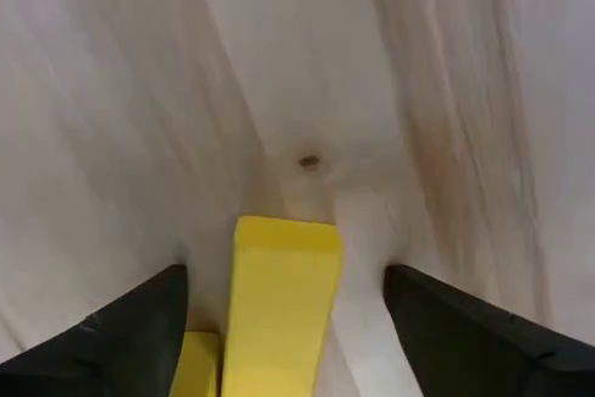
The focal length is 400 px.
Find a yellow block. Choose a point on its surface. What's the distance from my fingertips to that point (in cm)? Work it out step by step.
Where the fingertips would meet: at (300, 286), depth: about 10.9 cm
Yellow block: at (288, 251), depth: about 7.7 cm
Ahead = object depth - fingertip depth = 7.7 - 10.9 = -3.2 cm
Right of the fingertips: about -0.5 cm
Down from the fingertips: about -1.2 cm
Distance = sqrt(ahead^2 + right^2 + down^2) = sqrt((-3.2)^2 + (-0.5)^2 + (-1.2)^2) = 3.5 cm
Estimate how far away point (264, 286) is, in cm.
8.0
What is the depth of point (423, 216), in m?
0.089
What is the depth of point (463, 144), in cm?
8.2
